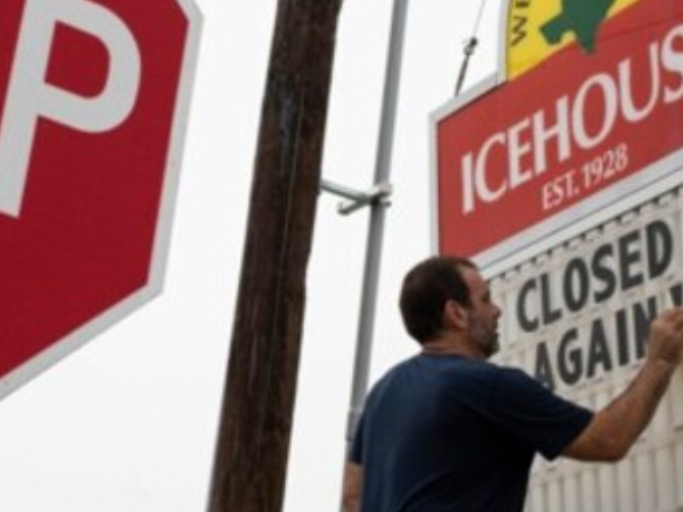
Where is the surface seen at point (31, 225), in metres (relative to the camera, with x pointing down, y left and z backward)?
(-0.04, 0.44, -2.11)

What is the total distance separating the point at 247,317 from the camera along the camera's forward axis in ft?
14.7

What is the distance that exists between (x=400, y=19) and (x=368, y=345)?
1.43m

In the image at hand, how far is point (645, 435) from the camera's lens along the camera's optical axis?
4.96 m

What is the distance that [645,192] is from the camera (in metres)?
5.29

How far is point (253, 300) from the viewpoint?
4492 mm

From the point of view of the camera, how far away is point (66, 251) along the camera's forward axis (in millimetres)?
2152

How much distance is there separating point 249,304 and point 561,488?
1534 millimetres

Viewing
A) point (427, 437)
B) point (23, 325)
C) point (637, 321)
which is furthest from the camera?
point (637, 321)

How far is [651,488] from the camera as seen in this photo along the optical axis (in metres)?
4.93

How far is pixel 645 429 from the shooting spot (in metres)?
4.64

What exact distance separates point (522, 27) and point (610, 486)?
2.05 metres

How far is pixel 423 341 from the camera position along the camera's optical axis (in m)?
4.54

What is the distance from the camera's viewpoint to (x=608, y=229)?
540 cm

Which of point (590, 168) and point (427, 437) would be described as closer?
point (427, 437)

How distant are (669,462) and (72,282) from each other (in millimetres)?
3141

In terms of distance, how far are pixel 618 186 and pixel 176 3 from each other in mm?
3263

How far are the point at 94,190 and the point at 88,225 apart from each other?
0.18ft

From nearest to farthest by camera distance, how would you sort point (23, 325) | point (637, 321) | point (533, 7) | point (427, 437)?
1. point (23, 325)
2. point (427, 437)
3. point (637, 321)
4. point (533, 7)

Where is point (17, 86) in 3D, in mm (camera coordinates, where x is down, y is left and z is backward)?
(-247, 472, -2148)

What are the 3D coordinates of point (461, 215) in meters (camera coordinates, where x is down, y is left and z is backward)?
(-0.17, -0.49, -6.23)

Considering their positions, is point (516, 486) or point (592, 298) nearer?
point (516, 486)
